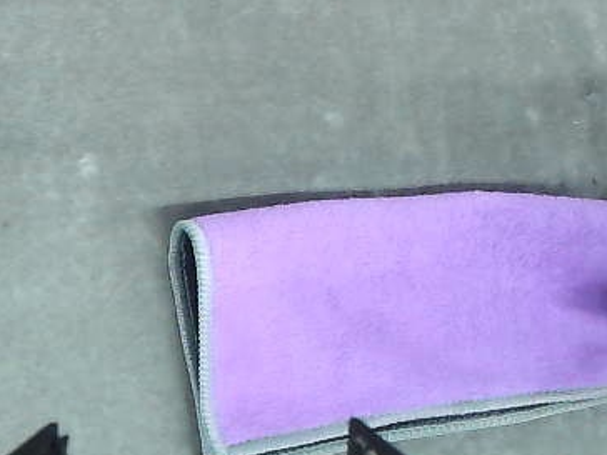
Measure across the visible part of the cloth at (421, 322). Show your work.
Real size ≈ 11.6 cm
Edge pixels: (403, 198), (438, 432)
Size in the image = √((438 − 403)² + (432 − 198)²) = 237 px
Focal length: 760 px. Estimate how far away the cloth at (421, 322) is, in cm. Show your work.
Distance = focal length × real size ÷ size in the image = 760 × 11.6 ÷ 237 = 37.2 cm
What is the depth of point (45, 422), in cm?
30.7
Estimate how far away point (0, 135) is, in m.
0.31
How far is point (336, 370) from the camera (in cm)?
34.4
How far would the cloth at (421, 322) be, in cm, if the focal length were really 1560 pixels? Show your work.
Distance = focal length × real size ÷ size in the image = 1560 × 11.6 ÷ 237 = 76.4 cm
